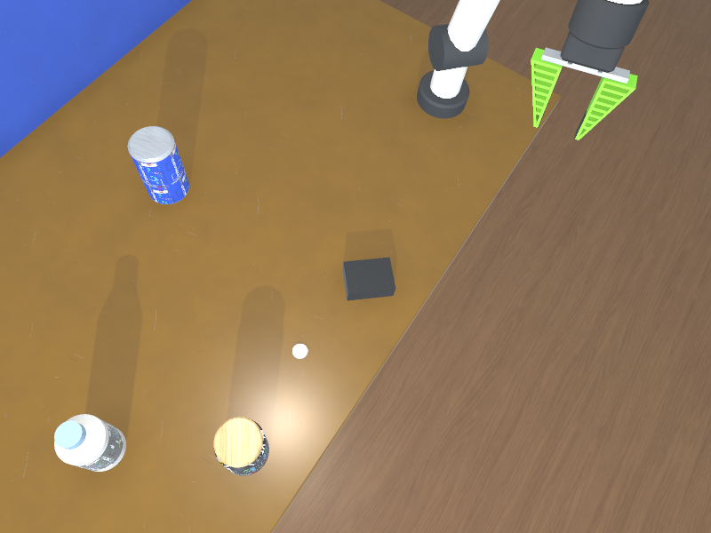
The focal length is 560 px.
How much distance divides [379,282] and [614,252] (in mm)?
1091

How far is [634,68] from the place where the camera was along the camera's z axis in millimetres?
1991

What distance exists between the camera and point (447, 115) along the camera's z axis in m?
1.02

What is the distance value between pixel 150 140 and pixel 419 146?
0.45 meters

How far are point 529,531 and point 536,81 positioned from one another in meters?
1.08

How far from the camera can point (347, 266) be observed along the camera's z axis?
85.9 centimetres

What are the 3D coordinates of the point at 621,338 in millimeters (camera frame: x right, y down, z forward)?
(732, 197, 1547)

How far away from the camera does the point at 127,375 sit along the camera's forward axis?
31.21 inches

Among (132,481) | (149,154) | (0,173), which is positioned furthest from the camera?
(0,173)

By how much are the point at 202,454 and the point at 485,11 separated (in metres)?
0.74

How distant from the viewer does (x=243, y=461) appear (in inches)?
26.10

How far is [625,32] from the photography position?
1.891 feet

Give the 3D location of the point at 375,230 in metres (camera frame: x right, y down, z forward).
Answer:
(0.033, -0.059, 0.923)

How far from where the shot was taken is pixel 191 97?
1.01m

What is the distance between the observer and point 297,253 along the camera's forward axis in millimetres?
894

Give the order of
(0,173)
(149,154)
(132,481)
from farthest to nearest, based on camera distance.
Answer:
(0,173) → (149,154) → (132,481)

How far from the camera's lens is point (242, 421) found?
682 mm

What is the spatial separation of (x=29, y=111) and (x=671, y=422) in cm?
159.7

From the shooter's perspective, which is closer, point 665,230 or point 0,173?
point 0,173

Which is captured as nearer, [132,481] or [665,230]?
[132,481]

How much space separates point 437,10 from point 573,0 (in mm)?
535

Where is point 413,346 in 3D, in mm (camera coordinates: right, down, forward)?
(154, 211, 1492)
